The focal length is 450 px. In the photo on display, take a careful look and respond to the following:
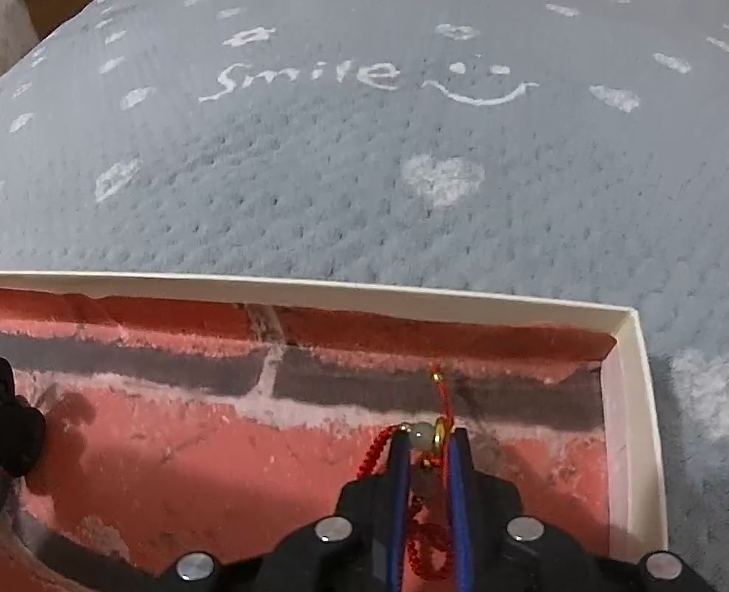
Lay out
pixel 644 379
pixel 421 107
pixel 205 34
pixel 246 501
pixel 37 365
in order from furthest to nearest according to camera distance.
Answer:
pixel 205 34, pixel 421 107, pixel 37 365, pixel 246 501, pixel 644 379

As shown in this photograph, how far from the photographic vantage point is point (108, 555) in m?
0.12

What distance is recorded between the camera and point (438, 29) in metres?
0.34

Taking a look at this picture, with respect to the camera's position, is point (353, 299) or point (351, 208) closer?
point (353, 299)

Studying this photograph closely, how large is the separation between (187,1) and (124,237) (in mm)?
566

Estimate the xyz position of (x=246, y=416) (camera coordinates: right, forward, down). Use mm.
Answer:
(-41, 149, 41)

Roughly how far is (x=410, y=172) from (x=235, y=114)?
141mm

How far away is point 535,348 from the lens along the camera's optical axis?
0.14 metres

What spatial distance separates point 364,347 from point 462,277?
0.05 m

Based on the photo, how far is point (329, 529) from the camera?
7.5cm

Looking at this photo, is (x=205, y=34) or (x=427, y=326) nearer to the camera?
(x=427, y=326)

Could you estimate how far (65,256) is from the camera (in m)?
0.22

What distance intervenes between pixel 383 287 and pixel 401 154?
12.0 cm

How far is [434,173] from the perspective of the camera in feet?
0.71

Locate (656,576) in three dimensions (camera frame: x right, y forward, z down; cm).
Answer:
(4.6, 5.1, 4.5)

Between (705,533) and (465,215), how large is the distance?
6.42 inches

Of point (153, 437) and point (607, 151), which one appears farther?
point (607, 151)

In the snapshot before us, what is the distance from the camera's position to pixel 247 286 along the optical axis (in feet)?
0.48

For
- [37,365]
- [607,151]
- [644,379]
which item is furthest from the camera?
[607,151]

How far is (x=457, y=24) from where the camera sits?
0.35 metres

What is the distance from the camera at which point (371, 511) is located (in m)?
0.08

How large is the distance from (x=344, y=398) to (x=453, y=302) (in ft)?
0.16

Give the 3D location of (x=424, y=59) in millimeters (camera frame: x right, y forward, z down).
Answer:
(40, 304, -177)
